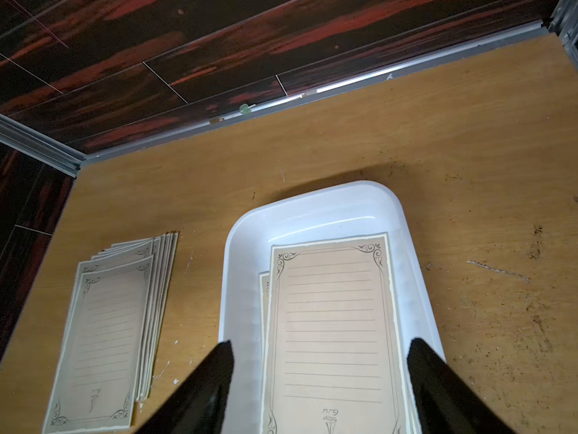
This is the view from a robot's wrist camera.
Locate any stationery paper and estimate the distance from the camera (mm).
<332, 318>, 328 mm
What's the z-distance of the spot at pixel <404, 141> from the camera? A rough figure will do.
380 mm
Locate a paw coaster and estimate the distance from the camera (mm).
This image doesn't seem to have a paw coaster in it.
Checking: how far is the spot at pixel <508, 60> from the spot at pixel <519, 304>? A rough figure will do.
357 mm
